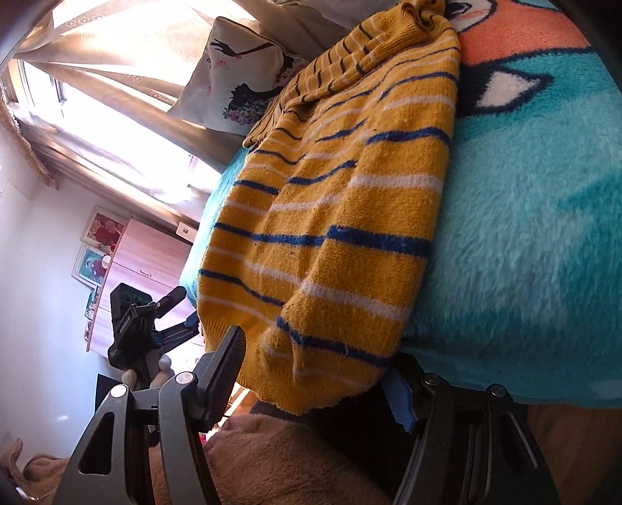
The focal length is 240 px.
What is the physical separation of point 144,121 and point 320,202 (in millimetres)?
869

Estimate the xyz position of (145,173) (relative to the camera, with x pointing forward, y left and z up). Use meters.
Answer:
(1.017, 0.872, 0.437)

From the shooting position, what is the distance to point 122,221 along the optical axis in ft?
5.565

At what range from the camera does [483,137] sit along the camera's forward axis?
0.065 m

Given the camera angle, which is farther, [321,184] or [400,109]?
[321,184]

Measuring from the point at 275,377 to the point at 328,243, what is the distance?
0.074 metres

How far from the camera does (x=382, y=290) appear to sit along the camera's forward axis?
0.076 metres

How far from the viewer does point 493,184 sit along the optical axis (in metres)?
0.058

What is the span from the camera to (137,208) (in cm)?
148.2

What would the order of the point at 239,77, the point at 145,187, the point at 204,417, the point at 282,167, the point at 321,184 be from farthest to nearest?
1. the point at 145,187
2. the point at 239,77
3. the point at 282,167
4. the point at 321,184
5. the point at 204,417

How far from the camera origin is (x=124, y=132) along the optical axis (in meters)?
0.758

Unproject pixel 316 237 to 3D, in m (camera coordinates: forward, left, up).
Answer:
(0.108, -0.003, 0.007)

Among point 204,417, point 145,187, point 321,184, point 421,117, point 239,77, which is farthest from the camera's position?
point 145,187

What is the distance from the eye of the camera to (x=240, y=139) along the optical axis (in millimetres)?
780

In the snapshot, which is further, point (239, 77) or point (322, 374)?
point (239, 77)

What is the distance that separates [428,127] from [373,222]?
4.5 cm

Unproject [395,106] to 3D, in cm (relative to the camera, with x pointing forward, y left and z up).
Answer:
(8.9, -3.8, 6.6)

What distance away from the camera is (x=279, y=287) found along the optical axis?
0.125m

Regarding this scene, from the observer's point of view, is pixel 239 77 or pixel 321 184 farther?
pixel 239 77

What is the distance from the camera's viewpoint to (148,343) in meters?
0.251

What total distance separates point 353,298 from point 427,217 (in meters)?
0.037

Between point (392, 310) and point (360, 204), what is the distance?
0.125 ft

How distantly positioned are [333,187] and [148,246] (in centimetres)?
199.0
